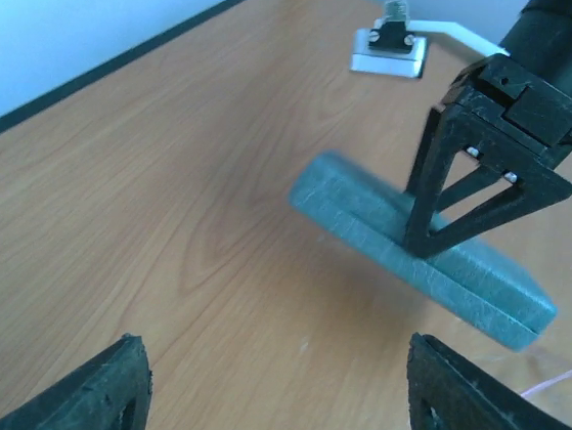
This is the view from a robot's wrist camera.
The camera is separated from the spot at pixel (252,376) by 24.5 centimetres.
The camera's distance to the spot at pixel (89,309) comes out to 24.3 centimetres.
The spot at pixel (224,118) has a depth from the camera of 38.6 centimetres.
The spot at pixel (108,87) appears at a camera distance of 37.0 centimetres.
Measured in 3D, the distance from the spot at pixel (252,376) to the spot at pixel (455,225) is 14.8 centimetres.
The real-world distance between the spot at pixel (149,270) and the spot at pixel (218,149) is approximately 13.4 centimetres.
